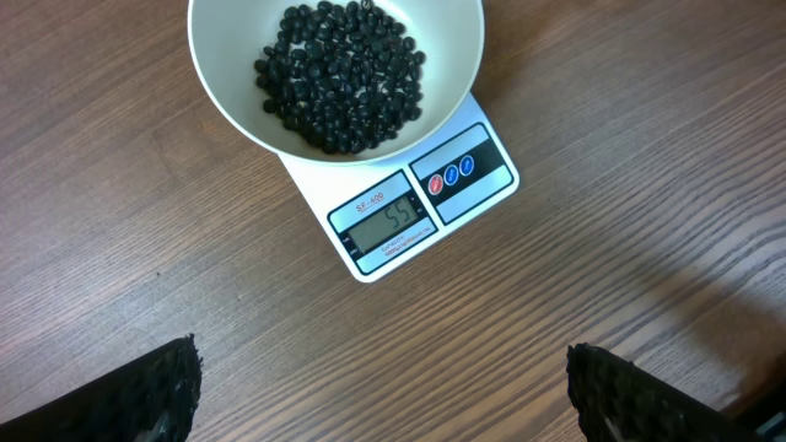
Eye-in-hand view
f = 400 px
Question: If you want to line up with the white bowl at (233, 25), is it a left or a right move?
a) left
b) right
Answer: a)

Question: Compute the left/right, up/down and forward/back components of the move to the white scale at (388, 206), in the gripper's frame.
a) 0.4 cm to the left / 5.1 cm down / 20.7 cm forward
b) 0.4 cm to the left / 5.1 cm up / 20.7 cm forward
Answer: a)

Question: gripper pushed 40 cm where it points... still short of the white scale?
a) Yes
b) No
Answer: b)

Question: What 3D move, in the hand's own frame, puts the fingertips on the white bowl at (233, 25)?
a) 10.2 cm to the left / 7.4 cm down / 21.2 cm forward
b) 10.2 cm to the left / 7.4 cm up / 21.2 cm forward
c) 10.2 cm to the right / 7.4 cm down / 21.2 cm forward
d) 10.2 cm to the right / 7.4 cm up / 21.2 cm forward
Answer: b)

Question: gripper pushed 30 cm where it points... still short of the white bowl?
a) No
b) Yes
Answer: a)

